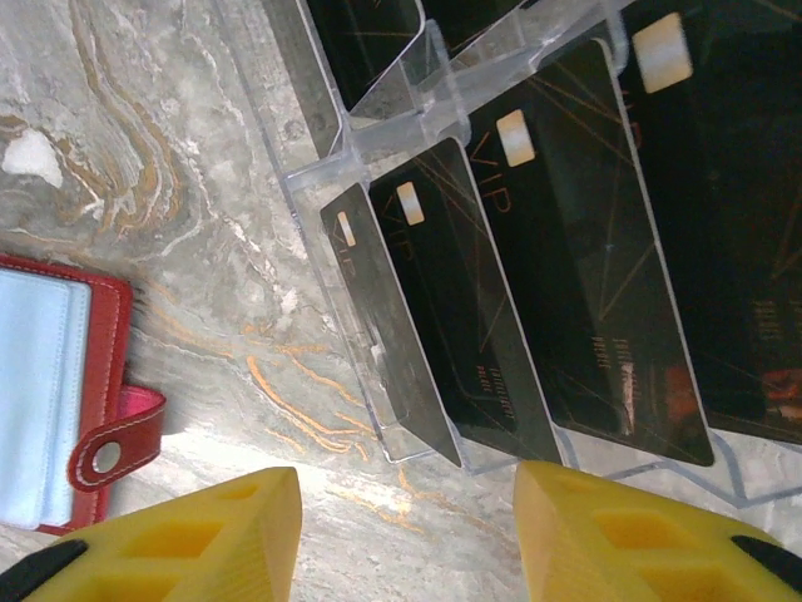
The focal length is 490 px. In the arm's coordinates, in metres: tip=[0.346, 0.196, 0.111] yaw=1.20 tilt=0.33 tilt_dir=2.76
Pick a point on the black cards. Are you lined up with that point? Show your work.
Black cards: pixel (589, 251)
Going straight down, the gripper lands at: (405, 393)
Offset right in the picture ≈ 0.039 m
Offset up in the picture ≈ 0.044 m
Picture right, in the arm's axes = (cos(yaw), sin(yaw)) = (cos(1.20), sin(1.20)) = (0.362, 0.932)
Picture up, in the arm's axes = (-sin(yaw), cos(yaw)) = (-0.932, 0.362)
Move = offset right * picture right + offset up * picture up = 0.039 * (0.362, 0.932) + 0.044 * (-0.932, 0.362) = (-0.027, 0.052) m
New position = tip + move = (0.346, 0.196) + (-0.027, 0.052) = (0.319, 0.248) m
Distance to move = sqrt((-0.027)^2 + 0.052^2) = 0.059 m
Lined up (within 0.02 m)? 0.059 >= 0.02, so no
